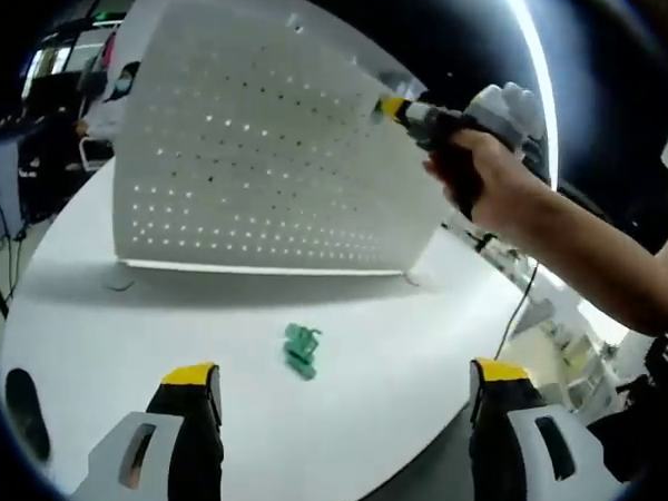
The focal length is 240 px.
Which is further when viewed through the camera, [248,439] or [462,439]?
[462,439]

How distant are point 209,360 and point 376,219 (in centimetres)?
39.2

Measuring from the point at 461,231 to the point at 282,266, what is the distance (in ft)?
7.90

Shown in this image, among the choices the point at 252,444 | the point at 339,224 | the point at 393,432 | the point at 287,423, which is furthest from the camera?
the point at 339,224

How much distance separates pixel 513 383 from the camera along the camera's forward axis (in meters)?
0.06

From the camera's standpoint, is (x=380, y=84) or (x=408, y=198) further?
(x=408, y=198)

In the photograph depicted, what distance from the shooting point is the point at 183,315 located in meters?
0.26

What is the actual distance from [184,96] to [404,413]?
1.625 ft

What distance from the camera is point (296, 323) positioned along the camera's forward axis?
0.34 metres

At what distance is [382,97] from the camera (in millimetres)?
311

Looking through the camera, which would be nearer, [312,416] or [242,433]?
[242,433]

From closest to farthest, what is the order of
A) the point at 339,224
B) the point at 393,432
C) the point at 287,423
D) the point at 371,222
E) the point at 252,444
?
the point at 252,444 < the point at 287,423 < the point at 393,432 < the point at 339,224 < the point at 371,222

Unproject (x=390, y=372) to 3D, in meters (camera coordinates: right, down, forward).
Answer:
(0.087, 0.191, 0.330)

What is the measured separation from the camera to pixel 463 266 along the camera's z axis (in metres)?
1.10

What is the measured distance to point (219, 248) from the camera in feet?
1.11

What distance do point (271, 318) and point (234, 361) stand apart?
9.7cm

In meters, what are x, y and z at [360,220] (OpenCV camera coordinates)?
(0.051, -0.057, 0.456)

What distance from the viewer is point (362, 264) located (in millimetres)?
546

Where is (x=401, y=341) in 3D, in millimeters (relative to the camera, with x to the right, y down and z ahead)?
(125, 169, 407)

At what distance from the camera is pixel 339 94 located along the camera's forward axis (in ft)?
0.92

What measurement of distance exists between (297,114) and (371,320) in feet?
1.20

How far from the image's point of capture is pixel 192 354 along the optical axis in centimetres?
22.2

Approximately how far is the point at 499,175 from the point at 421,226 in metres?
0.45
